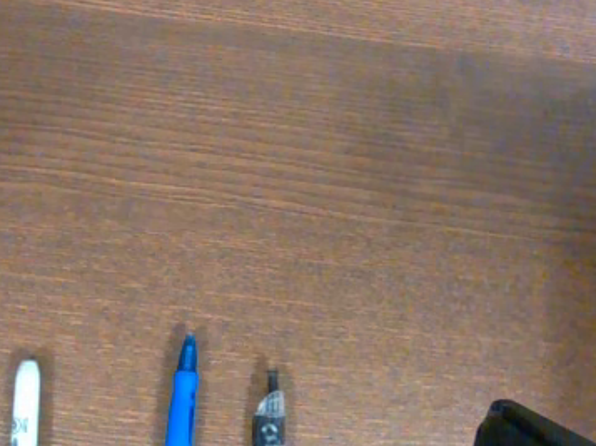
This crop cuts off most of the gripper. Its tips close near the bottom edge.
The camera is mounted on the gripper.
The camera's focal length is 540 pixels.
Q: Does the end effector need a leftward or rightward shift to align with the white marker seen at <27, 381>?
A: The answer is left.
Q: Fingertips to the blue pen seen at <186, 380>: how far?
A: It's 15.4 centimeters.
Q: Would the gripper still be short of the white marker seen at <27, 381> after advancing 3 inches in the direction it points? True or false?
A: true
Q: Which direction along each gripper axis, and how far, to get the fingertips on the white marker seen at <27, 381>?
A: Move the gripper 8.8 centimeters to the left, 9.3 centimeters down and 12.0 centimeters forward.
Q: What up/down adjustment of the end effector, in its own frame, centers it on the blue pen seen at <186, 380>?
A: For the arm to point straight at the blue pen seen at <186, 380>, its up/down shift in the gripper's own frame is 9.2 centimeters down.
